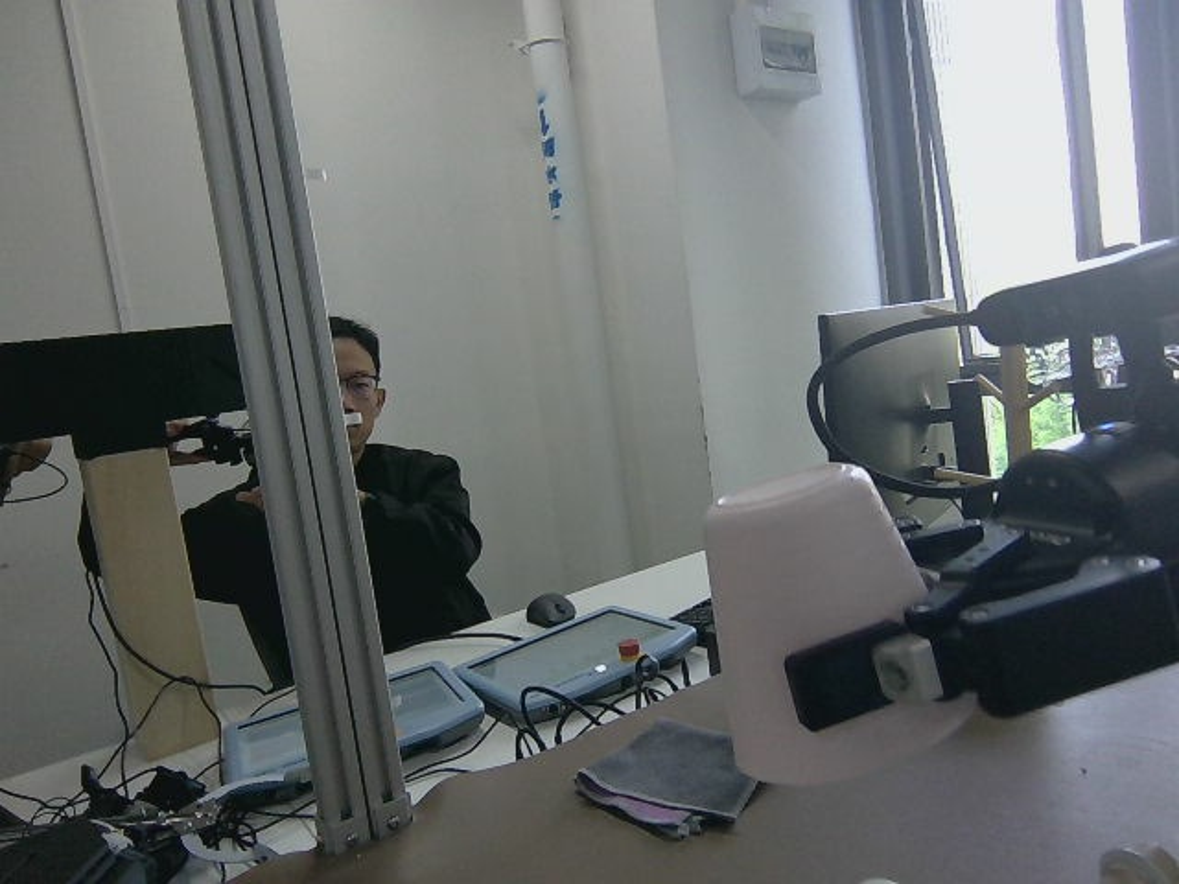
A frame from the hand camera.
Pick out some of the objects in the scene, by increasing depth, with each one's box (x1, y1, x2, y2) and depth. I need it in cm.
- aluminum profile post: [177, 0, 413, 855]; 58.7 cm
- gray cloth: [575, 720, 757, 838]; 66.0 cm
- blue-framed tablet: [223, 661, 484, 783]; 106.8 cm
- computer monitor: [818, 300, 962, 525]; 112.0 cm
- blue-framed tablet: [455, 606, 696, 722]; 117.6 cm
- black computer mouse: [525, 593, 577, 628]; 142.1 cm
- white pipe: [59, 0, 134, 332]; 220.8 cm
- white electrical box: [730, 6, 822, 101]; 262.4 cm
- white pipe: [519, 0, 634, 578]; 277.1 cm

